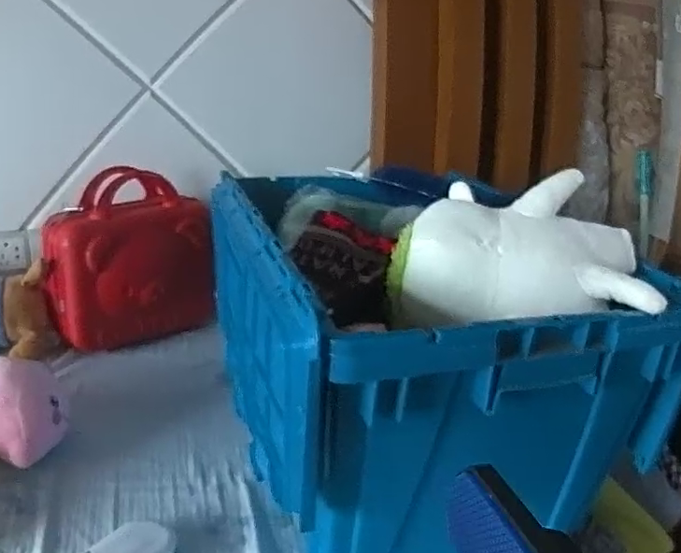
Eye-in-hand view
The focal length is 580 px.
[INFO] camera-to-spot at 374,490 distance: 45 cm
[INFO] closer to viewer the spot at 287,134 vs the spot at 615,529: the spot at 615,529
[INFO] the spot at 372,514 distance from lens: 47 cm
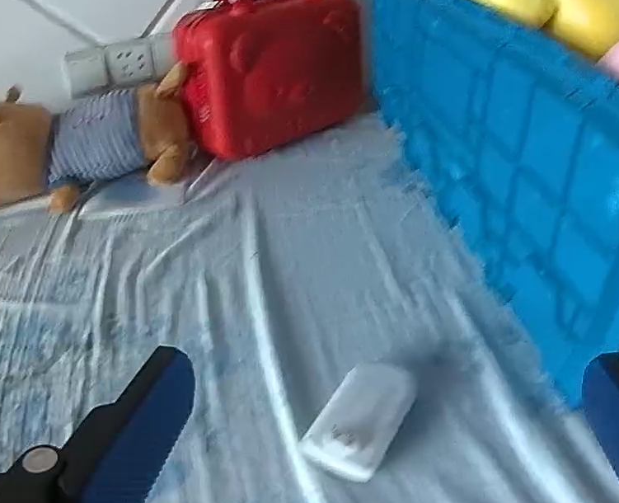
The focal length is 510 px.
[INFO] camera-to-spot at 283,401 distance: 46 cm
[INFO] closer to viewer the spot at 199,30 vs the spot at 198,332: the spot at 198,332
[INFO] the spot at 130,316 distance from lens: 55 cm
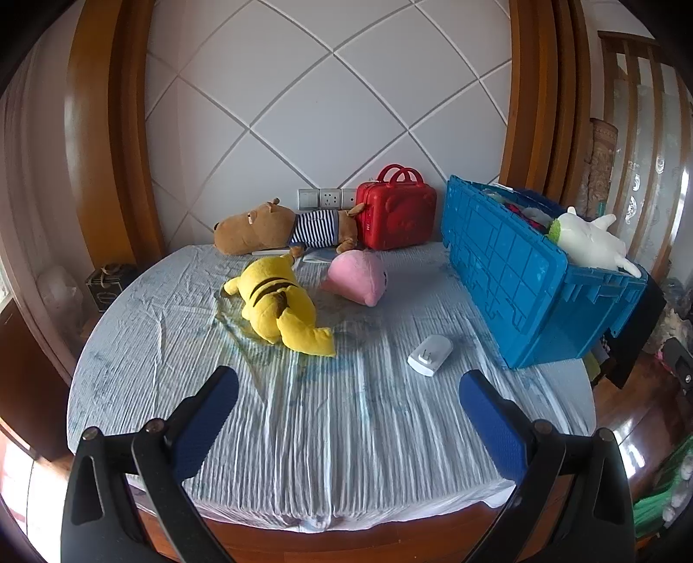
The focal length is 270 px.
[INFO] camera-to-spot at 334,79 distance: 73 cm
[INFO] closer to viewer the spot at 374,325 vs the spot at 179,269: the spot at 374,325
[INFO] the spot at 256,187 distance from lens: 94 cm
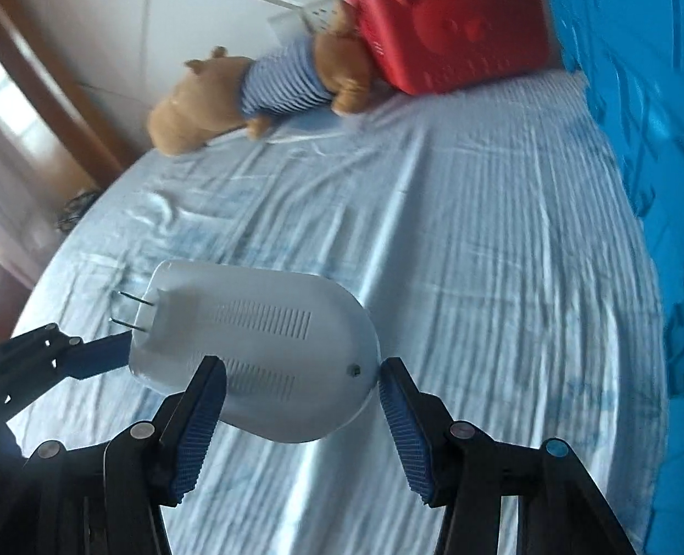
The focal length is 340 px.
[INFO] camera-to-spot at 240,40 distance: 60 cm
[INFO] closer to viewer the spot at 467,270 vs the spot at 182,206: the spot at 467,270
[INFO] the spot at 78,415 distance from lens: 32 cm
